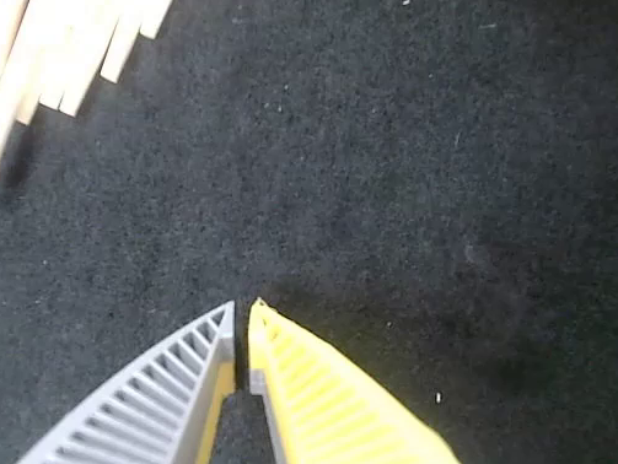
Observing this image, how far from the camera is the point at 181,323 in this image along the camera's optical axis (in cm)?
14.2

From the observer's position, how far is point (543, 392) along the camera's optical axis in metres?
0.14

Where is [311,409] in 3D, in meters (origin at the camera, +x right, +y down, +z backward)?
(0.000, 0.030, -0.095)

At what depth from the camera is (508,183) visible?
0.472 ft

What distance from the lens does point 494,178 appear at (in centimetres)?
14.4

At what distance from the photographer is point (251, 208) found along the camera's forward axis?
14.4cm

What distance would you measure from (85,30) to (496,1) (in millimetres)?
107

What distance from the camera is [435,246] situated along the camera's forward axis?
5.64 inches

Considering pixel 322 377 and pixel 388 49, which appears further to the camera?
pixel 388 49

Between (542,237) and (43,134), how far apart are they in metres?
0.13

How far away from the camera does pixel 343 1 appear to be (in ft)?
0.48

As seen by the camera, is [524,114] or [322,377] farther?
[524,114]

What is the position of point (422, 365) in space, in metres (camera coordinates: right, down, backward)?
(0.028, 0.033, -0.141)

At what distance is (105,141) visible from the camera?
145 mm

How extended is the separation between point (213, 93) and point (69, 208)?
49mm

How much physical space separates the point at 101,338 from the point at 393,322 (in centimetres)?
7.5

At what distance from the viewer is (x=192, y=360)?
0.357 feet

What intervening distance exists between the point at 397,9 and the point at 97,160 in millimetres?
87

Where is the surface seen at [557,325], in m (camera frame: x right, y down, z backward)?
(0.060, 0.023, -0.141)

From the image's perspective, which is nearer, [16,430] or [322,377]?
[322,377]

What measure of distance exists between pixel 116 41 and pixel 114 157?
1.22 inches
